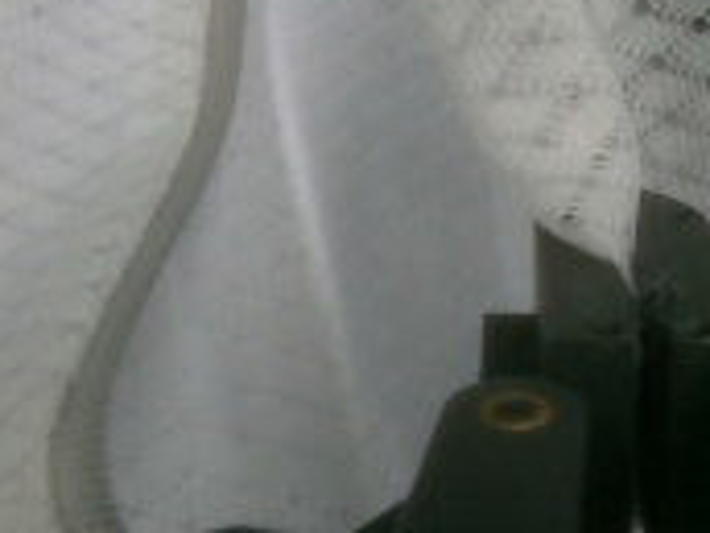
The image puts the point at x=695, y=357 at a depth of 7.6 cm.
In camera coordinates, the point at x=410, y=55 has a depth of 15.3 cm.
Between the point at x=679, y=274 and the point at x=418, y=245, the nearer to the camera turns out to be the point at x=679, y=274.
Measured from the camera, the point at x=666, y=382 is 7.7 cm away.
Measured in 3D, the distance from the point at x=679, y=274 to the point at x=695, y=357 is 1.3 cm.
